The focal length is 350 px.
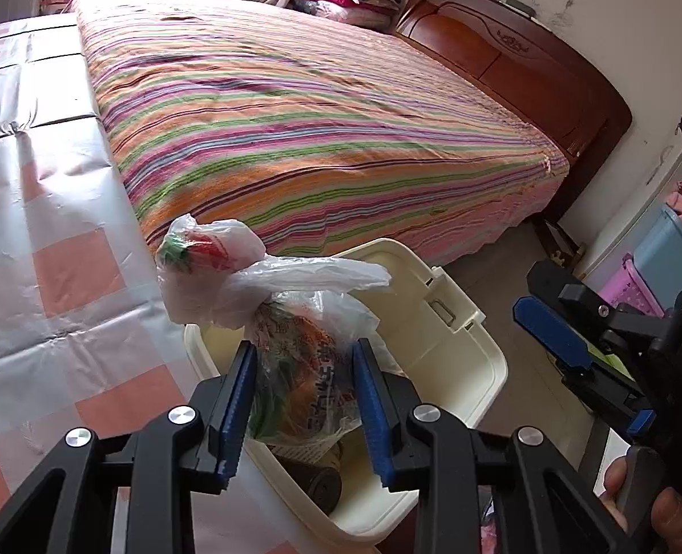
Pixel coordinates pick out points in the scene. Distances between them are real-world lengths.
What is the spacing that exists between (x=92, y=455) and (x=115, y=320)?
0.137 metres

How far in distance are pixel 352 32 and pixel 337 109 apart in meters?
1.332

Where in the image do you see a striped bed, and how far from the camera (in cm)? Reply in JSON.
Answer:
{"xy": [305, 101], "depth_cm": 45.3}

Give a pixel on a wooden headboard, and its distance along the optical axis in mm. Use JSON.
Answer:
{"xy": [521, 49], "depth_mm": 1585}

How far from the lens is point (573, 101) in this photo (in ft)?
4.848

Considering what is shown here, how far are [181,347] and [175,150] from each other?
206 mm

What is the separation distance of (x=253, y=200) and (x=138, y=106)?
0.205 metres

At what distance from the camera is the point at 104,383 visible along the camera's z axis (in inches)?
5.76

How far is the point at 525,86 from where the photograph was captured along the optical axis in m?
1.632

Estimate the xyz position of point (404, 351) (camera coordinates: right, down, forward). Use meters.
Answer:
(0.065, 0.075, 0.346)

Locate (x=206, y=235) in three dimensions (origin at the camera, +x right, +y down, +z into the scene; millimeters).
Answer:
(-46, -14, 113)

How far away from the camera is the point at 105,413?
0.137m

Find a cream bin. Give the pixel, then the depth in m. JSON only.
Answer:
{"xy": [447, 329], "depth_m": 0.313}

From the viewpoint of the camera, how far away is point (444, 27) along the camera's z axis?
1832 mm

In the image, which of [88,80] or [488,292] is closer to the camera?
[88,80]

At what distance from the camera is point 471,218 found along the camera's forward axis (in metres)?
0.824

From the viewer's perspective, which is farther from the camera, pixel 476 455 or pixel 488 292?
pixel 488 292

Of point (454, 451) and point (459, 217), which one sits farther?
point (459, 217)

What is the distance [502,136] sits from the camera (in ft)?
3.438

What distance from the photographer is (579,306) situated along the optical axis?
127 mm
